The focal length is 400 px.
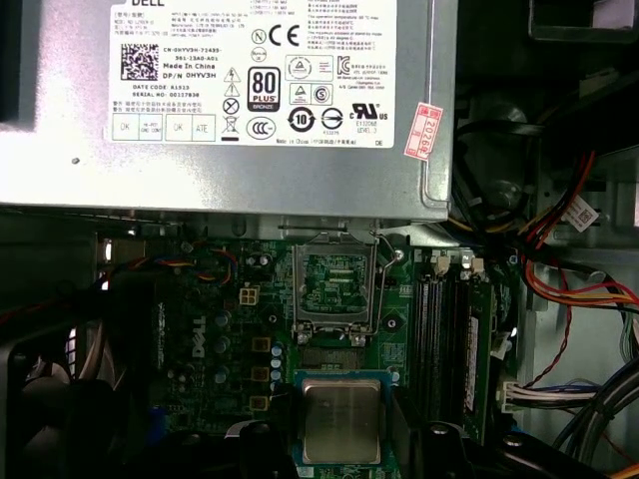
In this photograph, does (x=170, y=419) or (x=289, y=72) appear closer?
(x=289, y=72)

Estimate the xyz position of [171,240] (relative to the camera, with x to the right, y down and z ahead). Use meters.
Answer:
(-0.094, -0.002, 0.249)

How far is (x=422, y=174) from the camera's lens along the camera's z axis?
0.11m

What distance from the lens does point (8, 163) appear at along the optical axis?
0.349ft

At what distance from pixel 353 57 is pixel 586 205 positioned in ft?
0.56

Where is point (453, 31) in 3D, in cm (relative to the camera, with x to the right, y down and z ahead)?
(3.6, -5.8, 10.6)

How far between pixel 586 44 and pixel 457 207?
0.14 m

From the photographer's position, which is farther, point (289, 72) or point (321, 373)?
point (321, 373)

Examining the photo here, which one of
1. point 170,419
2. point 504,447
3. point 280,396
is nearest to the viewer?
point 504,447

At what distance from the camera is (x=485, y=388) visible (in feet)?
0.70

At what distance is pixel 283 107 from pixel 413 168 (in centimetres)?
3.9

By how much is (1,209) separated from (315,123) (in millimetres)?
107

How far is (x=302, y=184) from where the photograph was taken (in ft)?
0.35

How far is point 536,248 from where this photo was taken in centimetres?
20.7

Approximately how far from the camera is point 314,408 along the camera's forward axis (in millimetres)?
150

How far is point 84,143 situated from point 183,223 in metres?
0.14

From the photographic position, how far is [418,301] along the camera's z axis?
0.25 metres

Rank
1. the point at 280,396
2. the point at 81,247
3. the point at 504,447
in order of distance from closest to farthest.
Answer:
1. the point at 504,447
2. the point at 280,396
3. the point at 81,247

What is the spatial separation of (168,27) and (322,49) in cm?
4.2

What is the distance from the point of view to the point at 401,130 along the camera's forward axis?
10.6cm

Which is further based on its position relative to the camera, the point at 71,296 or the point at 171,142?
the point at 71,296

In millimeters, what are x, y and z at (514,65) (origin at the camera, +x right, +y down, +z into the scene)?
(111, -103, 224)

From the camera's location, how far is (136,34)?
0.11 meters
